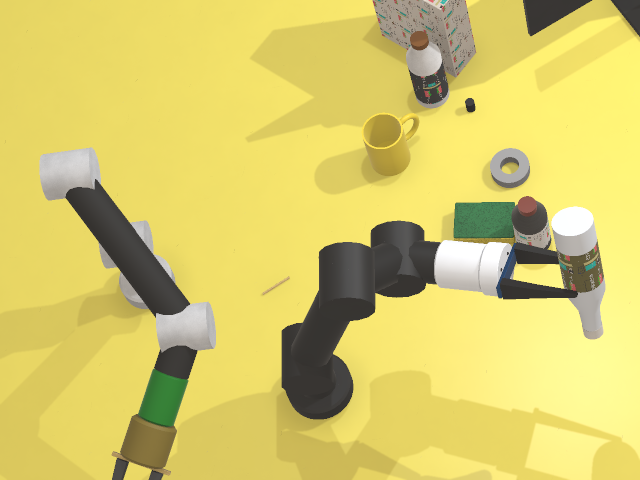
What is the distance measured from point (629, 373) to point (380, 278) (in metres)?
0.509

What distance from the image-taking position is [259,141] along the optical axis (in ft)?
12.275

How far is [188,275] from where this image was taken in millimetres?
3649

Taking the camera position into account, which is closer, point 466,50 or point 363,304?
point 363,304

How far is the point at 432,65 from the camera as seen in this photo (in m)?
3.597

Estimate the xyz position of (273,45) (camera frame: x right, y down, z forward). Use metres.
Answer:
(-0.082, -0.344, 3.823)

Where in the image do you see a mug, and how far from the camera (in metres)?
(388, 142), 3.692 metres

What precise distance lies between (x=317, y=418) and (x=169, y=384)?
403 millimetres

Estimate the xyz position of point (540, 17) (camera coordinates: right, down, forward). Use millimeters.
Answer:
(365, -368, 3582)

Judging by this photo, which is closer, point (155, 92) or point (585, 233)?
point (585, 233)

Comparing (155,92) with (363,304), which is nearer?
(363,304)

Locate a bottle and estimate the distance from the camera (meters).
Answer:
(581,265), 3.089 meters

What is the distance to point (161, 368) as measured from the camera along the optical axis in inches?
124.25

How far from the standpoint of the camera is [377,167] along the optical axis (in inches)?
143.77

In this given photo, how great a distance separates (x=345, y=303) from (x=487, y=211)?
1.763 ft

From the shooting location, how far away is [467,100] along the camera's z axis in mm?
3680

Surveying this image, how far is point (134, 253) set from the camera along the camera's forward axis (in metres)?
3.158

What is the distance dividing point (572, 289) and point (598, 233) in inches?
17.40

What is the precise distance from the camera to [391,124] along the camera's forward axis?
363.9 cm
